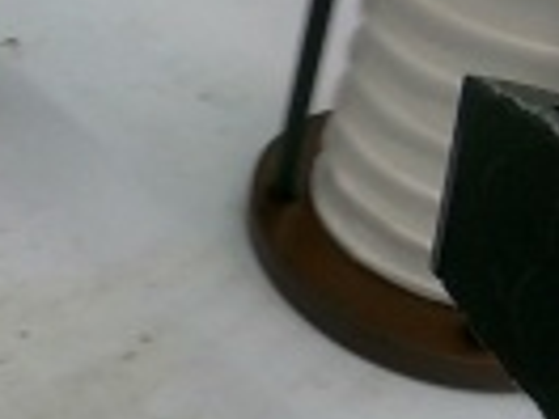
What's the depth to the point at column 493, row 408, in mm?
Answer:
239mm
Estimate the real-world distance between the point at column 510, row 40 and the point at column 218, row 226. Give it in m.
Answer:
0.100m
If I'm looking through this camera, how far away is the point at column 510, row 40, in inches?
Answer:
7.9in
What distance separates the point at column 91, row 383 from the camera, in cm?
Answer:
21.7cm
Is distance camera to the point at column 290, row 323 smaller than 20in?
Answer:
yes
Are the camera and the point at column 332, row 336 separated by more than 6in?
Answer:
yes
